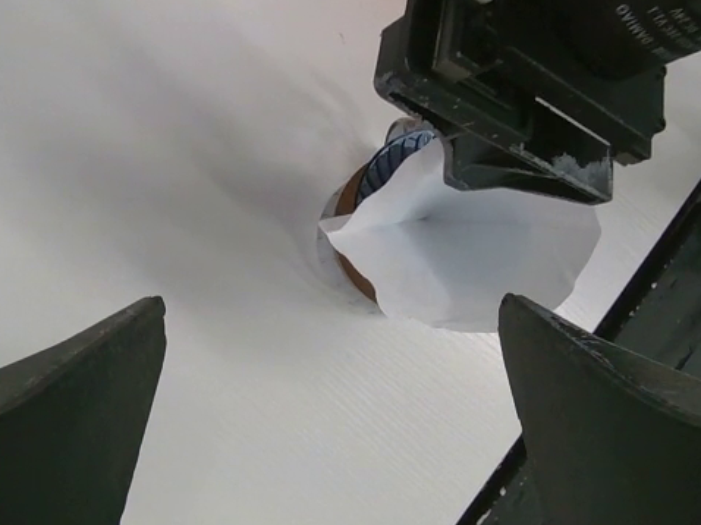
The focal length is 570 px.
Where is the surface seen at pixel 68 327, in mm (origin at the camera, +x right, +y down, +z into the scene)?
(-201, 46, 403)

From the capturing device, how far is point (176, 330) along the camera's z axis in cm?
41.6

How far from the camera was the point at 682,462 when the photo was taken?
7.3cm

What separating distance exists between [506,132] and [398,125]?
9.07 inches

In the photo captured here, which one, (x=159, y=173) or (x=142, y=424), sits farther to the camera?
(x=159, y=173)

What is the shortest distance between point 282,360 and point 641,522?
1.179 feet

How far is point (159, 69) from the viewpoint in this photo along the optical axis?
1.406 feet

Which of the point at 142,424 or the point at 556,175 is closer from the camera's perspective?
the point at 142,424

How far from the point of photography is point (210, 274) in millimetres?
424

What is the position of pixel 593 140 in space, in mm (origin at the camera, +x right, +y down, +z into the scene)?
(85, -43, 200)

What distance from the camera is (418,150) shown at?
0.962 feet

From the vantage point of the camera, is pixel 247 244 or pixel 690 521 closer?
pixel 690 521

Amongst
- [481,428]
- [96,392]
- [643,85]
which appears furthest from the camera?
[481,428]

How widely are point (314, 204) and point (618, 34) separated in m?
0.310

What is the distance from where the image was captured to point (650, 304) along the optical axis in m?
0.485

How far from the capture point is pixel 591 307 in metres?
0.479

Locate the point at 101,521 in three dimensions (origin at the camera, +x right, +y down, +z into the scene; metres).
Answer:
(-0.047, 0.049, 0.110)

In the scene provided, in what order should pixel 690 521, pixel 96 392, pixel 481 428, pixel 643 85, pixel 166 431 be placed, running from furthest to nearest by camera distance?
pixel 481 428
pixel 166 431
pixel 643 85
pixel 96 392
pixel 690 521

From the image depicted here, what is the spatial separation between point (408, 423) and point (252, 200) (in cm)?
20.7

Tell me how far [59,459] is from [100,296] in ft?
1.126

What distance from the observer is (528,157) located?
18.5cm

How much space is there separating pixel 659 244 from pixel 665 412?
480mm

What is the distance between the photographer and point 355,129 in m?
0.453
